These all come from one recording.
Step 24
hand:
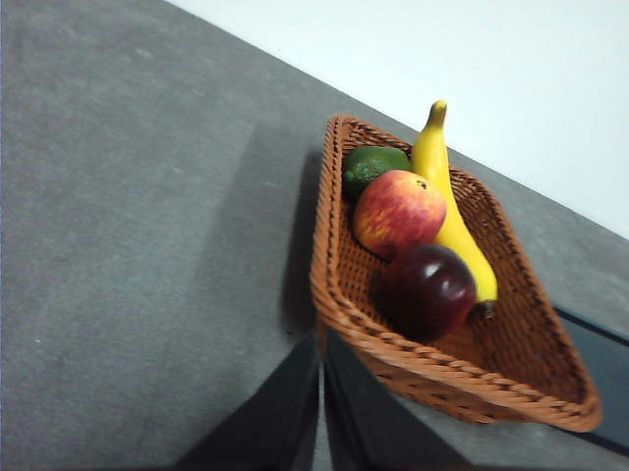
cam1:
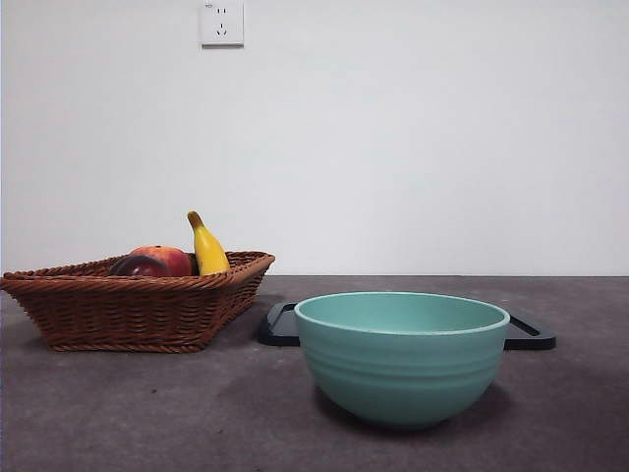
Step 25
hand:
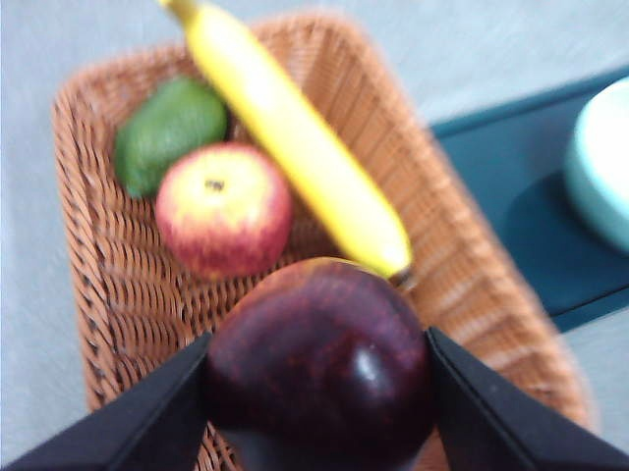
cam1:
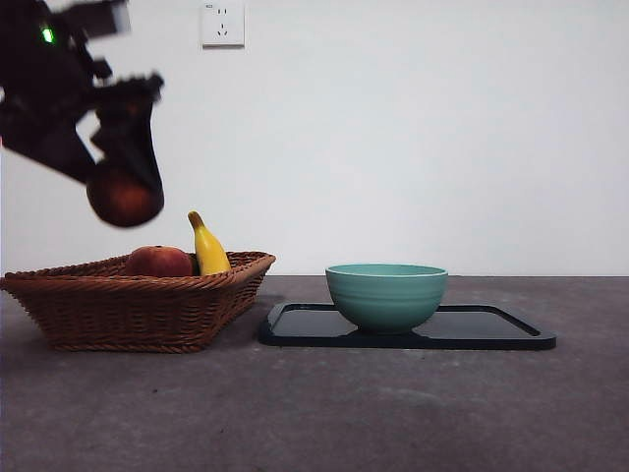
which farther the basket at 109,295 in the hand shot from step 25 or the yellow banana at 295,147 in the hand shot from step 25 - The yellow banana.
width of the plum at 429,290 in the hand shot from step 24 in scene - 63 millimetres.
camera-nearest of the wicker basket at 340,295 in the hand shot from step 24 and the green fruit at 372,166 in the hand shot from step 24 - The wicker basket.
